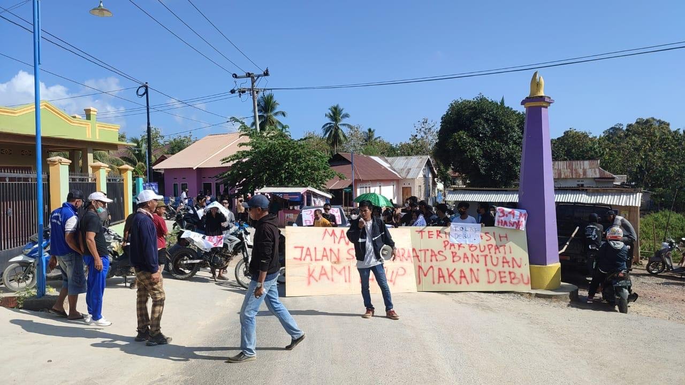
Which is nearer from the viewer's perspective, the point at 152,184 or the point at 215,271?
the point at 215,271

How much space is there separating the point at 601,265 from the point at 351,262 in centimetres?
453

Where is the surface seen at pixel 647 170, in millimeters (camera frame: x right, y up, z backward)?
(23078, 1679, -35156)

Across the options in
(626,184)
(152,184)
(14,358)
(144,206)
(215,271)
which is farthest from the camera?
(626,184)

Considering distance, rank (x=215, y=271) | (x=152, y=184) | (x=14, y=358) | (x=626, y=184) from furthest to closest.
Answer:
(x=626, y=184) → (x=152, y=184) → (x=215, y=271) → (x=14, y=358)

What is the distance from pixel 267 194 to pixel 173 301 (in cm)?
1206

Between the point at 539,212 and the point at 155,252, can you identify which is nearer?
the point at 155,252

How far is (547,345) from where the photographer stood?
18.3ft

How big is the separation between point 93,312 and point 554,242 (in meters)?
7.84

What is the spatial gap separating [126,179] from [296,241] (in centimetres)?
1072

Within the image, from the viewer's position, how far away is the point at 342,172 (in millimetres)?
38312

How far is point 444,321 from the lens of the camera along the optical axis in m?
6.45

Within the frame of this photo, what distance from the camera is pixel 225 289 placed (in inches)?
362

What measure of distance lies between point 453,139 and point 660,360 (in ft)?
99.4

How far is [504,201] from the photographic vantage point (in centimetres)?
1772

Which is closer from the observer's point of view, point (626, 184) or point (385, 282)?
point (385, 282)

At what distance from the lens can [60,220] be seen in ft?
19.9

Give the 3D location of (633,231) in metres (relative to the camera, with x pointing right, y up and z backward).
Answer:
(6.64, -0.88, -10.60)

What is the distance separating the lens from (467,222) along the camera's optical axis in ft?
29.9

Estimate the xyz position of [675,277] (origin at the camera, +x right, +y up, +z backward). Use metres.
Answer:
(8.95, -2.29, -12.49)

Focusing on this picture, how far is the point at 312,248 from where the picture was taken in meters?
8.55

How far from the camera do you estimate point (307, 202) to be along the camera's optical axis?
21000 millimetres

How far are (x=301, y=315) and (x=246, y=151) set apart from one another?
1842cm
